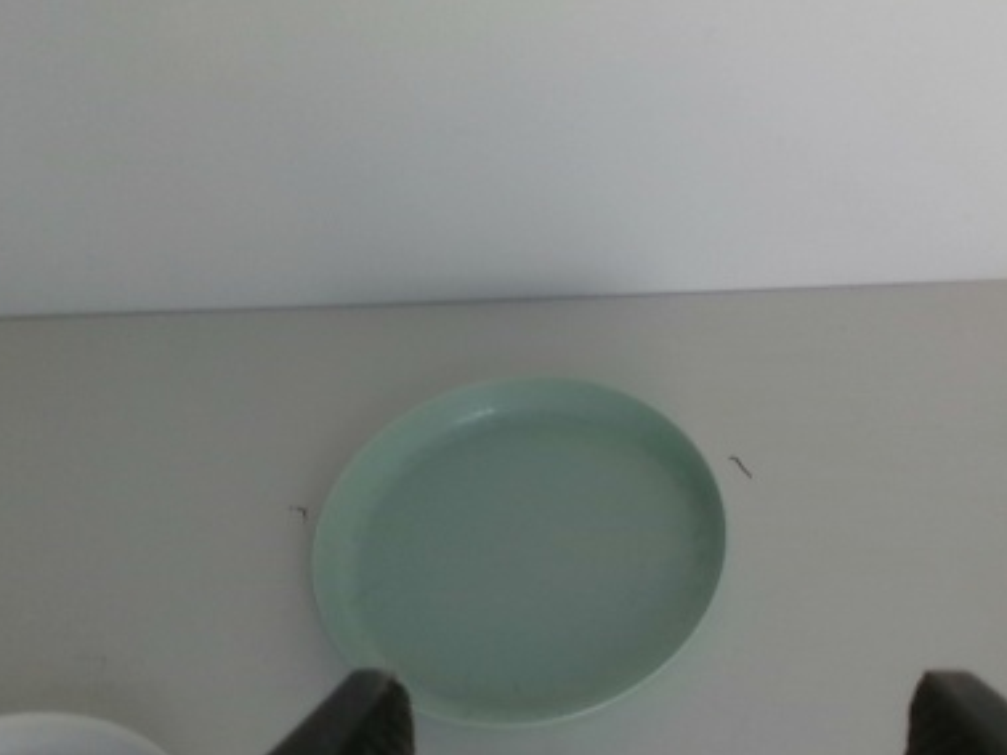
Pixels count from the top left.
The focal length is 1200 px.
For my lab report, what is the width of the pale mint green bowl at (519, 551)?
I'd put it at 7.3 inches.
At what distance from the camera does the pale mint green bowl at (519, 551) appear?
21.6 inches, roughly.
